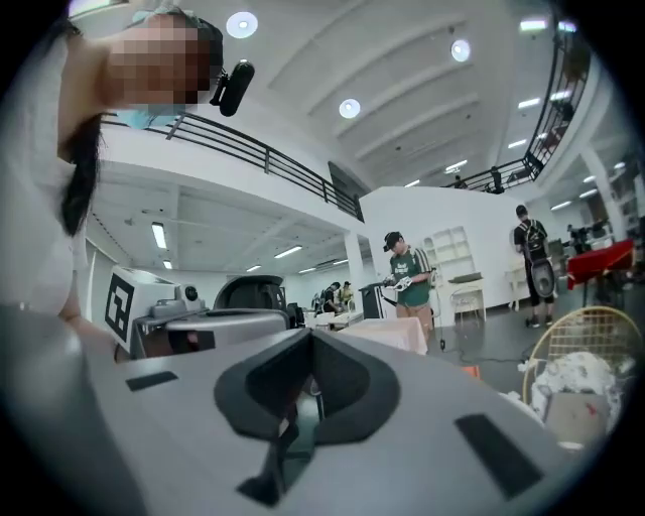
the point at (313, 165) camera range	3.15 m
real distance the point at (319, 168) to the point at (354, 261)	2.29 m
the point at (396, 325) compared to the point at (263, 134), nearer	the point at (396, 325)
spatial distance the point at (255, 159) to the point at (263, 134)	0.83 m
